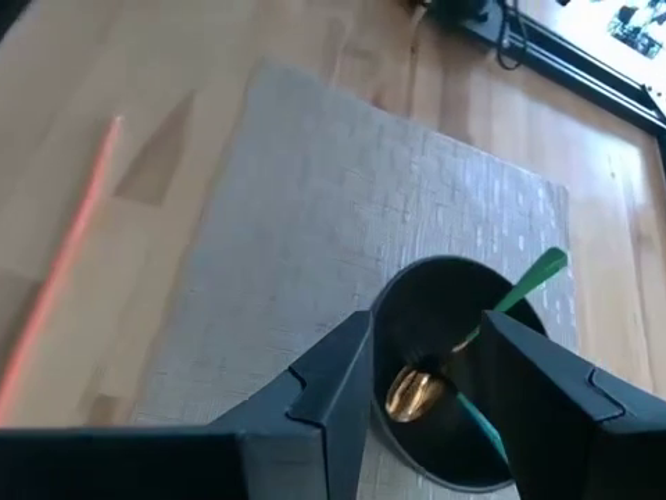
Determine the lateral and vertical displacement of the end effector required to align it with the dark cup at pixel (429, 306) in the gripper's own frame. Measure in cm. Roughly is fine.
Right 2 centimetres, then down 10 centimetres.

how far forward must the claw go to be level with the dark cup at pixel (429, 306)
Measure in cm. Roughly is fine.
Roughly 20 centimetres.

